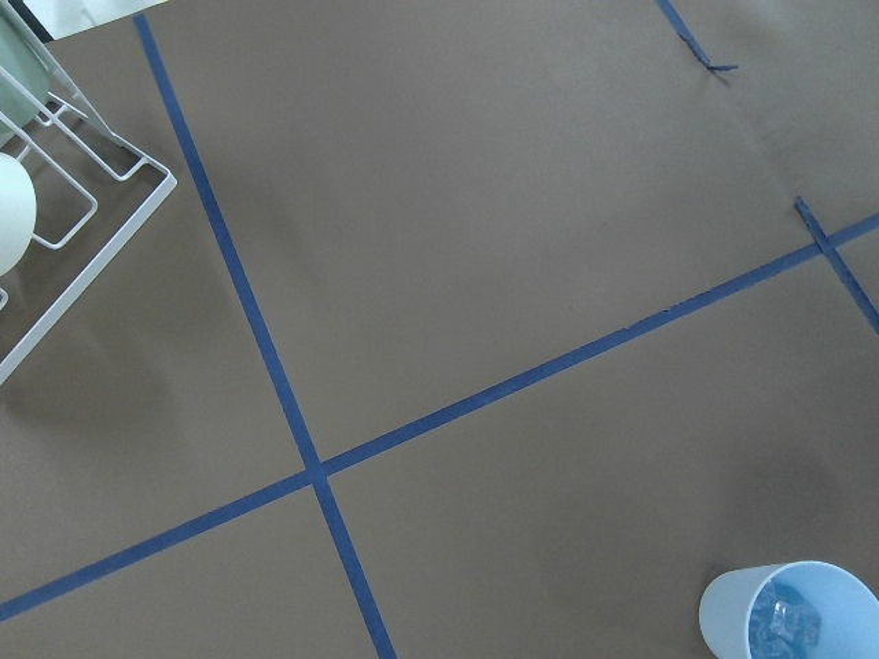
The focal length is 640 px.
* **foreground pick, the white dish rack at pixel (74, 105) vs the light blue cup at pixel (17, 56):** the light blue cup
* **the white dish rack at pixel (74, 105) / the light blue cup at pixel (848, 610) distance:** 604 mm
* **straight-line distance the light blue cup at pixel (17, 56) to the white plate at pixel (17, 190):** 84 mm
